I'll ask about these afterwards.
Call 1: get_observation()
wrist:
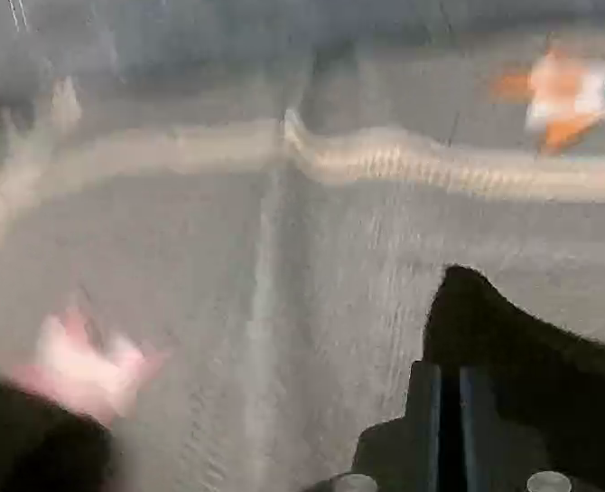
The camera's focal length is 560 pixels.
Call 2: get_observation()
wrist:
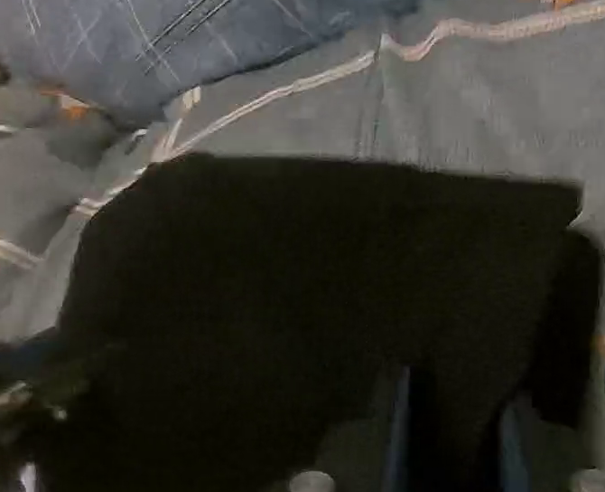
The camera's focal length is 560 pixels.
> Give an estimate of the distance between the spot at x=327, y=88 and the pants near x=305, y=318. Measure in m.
approx 0.228 m
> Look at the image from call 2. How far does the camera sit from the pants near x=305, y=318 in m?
The depth is 0.157 m.
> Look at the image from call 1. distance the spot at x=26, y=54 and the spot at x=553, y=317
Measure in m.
I'd say 0.415 m.
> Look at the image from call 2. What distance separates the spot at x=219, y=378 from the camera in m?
Roughly 0.160 m from the viewpoint.
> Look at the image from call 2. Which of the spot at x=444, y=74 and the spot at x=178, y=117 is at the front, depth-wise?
the spot at x=444, y=74
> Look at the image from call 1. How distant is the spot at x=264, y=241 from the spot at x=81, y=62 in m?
I get 0.271 m.
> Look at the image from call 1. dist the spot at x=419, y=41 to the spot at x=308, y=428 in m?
0.214 m
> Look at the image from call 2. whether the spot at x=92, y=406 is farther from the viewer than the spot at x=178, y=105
No.
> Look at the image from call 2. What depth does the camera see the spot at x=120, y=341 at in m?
The camera is 0.181 m from the spot at x=120, y=341.
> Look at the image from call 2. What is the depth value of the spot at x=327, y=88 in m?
The spot at x=327, y=88 sits about 0.350 m away.
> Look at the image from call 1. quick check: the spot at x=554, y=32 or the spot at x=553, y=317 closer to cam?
Pretty sure it's the spot at x=553, y=317.
